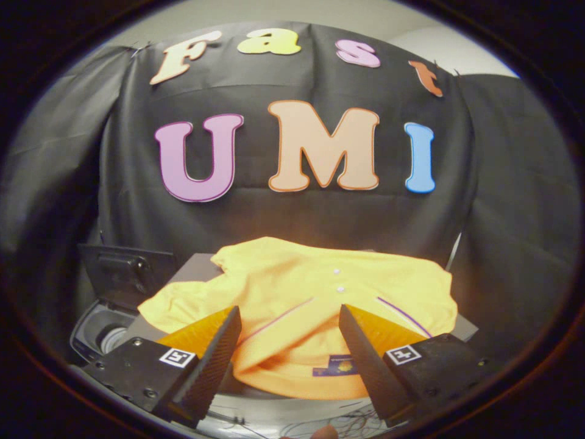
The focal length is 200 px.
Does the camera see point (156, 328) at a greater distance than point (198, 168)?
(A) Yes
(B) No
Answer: (B)
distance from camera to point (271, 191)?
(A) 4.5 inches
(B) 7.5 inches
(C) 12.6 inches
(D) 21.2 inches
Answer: (D)
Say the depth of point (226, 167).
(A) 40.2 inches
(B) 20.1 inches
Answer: (B)
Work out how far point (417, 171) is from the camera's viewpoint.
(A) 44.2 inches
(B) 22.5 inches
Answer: (B)
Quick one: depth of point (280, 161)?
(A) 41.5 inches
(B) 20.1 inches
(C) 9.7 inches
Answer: (B)
